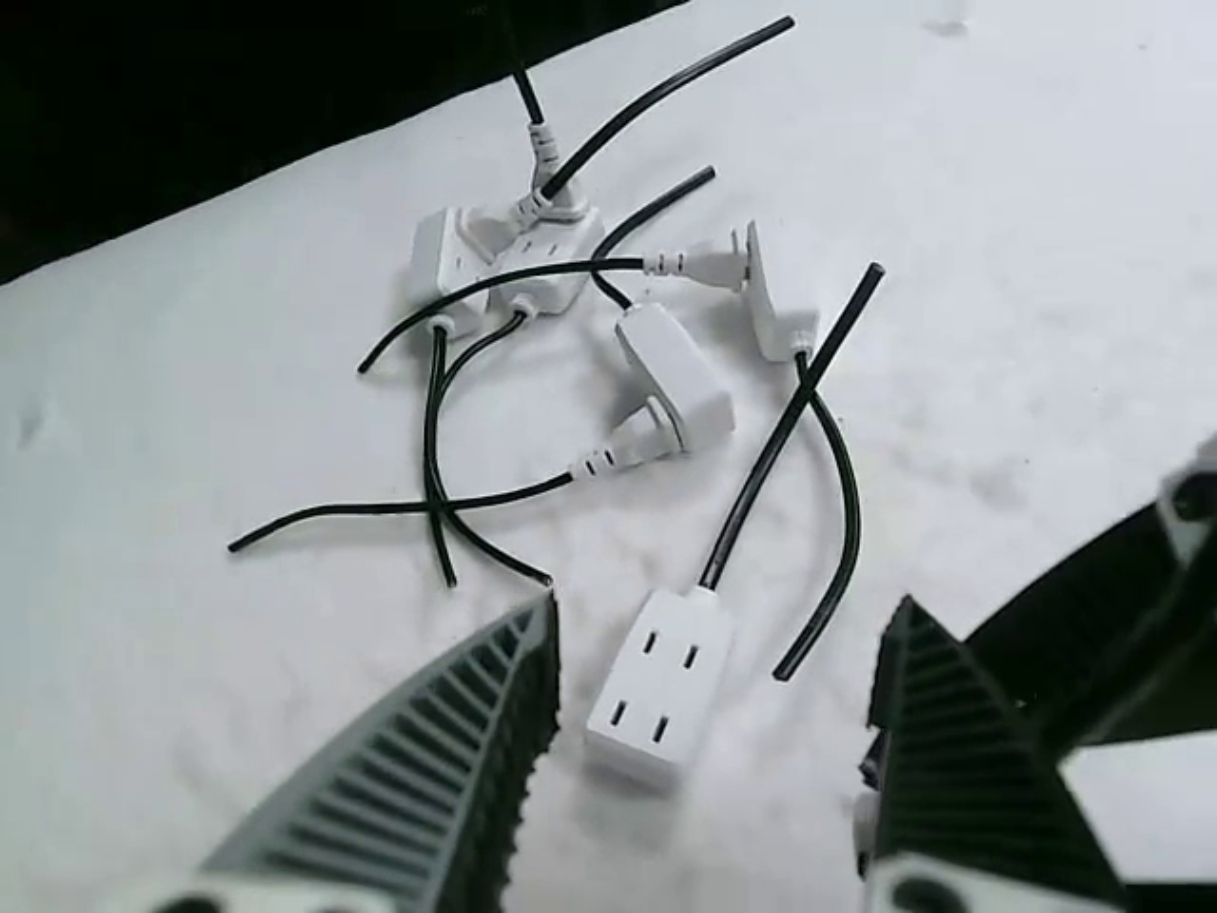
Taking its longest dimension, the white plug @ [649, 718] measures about 0.057 m.
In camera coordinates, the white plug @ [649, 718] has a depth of 0.231 m.
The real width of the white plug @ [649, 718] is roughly 0.029 m.
